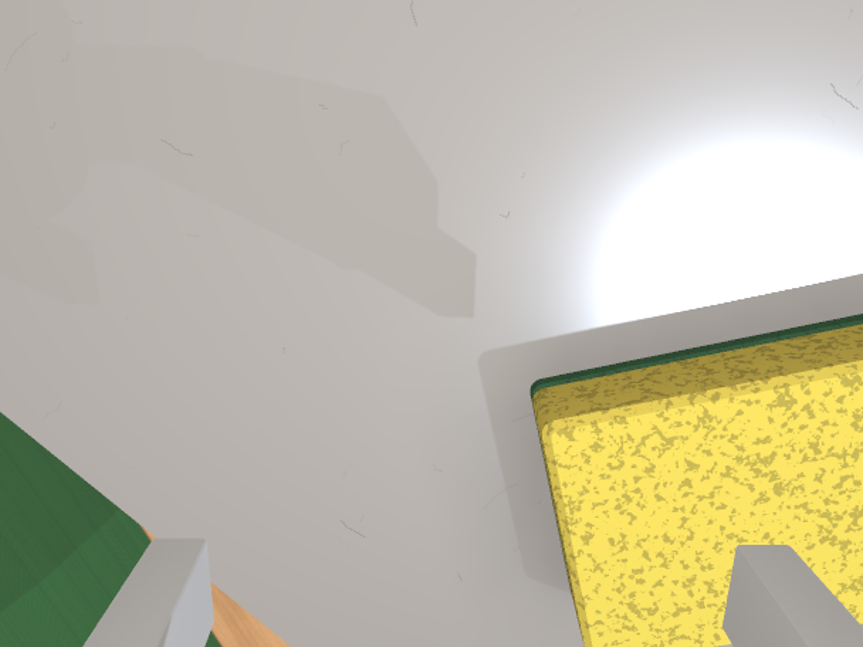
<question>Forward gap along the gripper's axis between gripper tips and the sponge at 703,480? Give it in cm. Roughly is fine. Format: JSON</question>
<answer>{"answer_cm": 6}</answer>
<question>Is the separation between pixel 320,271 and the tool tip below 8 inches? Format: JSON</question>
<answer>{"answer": true}</answer>
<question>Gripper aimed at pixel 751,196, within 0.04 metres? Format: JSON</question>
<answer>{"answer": false}</answer>
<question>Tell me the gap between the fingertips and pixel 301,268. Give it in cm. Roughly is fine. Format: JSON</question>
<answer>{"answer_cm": 11}</answer>
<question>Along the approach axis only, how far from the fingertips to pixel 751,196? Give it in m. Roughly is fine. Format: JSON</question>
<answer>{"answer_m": 0.09}</answer>
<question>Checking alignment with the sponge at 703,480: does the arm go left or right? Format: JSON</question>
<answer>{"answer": "right"}</answer>
